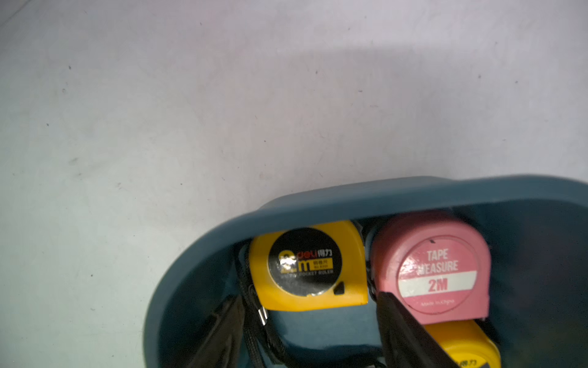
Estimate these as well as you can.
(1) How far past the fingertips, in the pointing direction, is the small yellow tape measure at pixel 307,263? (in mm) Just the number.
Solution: 7
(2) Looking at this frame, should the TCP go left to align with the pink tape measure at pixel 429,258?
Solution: no
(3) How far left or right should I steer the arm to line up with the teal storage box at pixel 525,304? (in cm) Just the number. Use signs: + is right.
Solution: 11.1
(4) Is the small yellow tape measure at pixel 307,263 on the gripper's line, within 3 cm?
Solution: yes
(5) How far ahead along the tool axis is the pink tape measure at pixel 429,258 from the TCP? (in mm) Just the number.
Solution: 13
